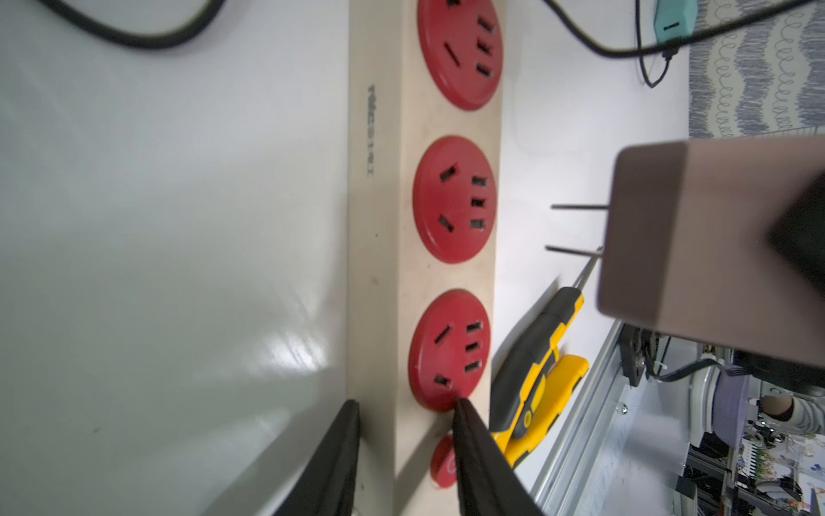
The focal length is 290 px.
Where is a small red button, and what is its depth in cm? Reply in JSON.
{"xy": [442, 464], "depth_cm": 9.0}
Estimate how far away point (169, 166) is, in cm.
6.6
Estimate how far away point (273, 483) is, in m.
0.087
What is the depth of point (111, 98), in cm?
6.0
